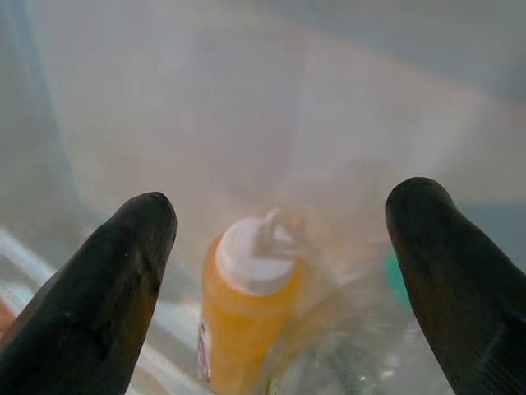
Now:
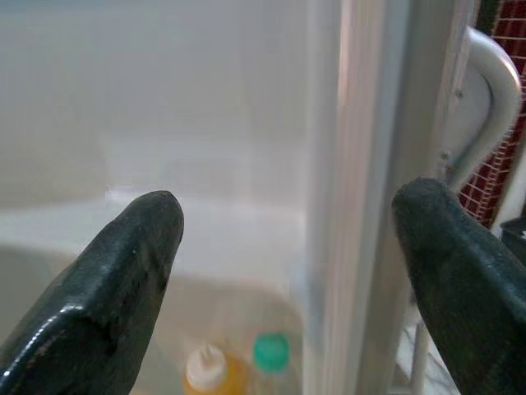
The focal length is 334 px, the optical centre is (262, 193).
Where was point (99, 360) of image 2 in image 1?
on the gripper
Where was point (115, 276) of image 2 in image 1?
on the gripper
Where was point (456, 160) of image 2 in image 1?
out of view
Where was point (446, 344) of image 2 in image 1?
on the gripper
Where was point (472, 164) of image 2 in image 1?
out of view
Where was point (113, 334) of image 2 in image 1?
on the gripper
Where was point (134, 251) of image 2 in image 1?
on the gripper
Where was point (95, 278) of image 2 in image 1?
on the gripper
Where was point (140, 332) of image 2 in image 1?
on the gripper
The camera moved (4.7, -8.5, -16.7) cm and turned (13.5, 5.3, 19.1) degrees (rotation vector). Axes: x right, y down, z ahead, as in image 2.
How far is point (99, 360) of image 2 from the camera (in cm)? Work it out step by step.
In image 1: it moves with the camera, so can't triangulate
Depth by eye ≈ 5.8 cm
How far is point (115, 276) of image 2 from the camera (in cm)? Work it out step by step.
In image 1: it moves with the camera, so can't triangulate
Depth by eye ≈ 6.1 cm
